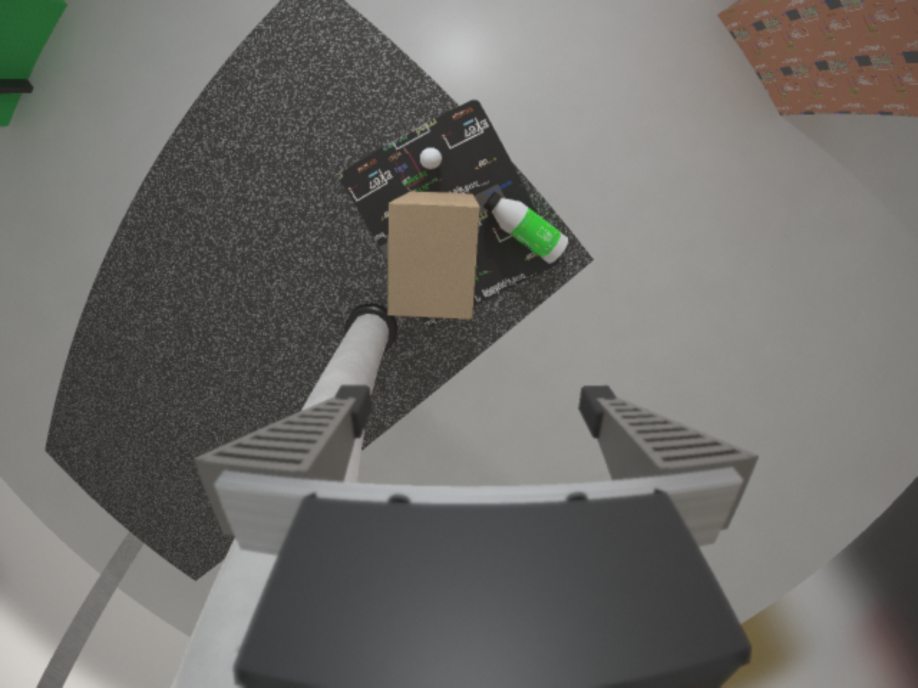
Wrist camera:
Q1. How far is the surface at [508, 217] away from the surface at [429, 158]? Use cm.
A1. 15

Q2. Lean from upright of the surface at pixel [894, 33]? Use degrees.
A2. 0

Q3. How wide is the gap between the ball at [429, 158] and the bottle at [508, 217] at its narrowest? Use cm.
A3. 9

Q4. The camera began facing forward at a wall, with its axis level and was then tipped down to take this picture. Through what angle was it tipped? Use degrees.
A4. 66

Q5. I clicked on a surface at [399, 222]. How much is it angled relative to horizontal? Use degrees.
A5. 0

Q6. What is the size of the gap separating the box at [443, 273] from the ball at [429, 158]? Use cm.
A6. 4

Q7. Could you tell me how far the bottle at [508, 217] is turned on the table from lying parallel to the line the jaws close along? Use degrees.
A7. 35

